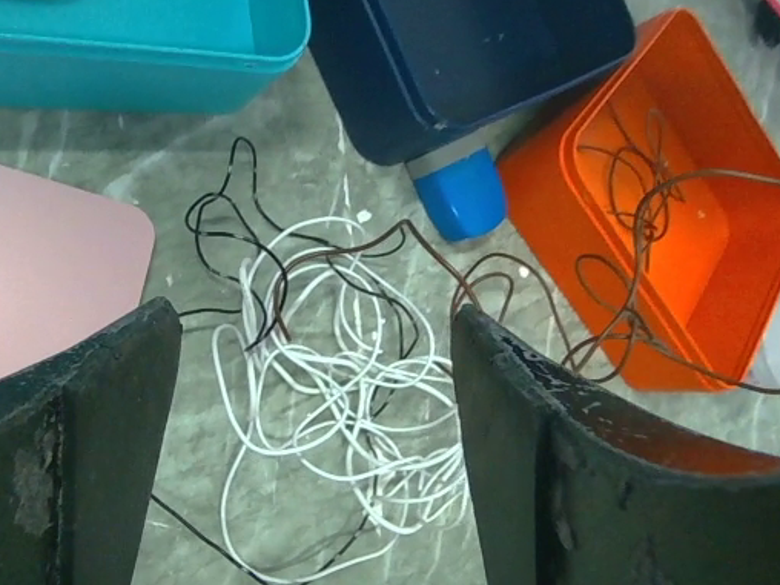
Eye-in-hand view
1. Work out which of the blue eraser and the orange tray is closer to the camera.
the blue eraser
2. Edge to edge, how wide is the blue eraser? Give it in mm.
43 millimeters
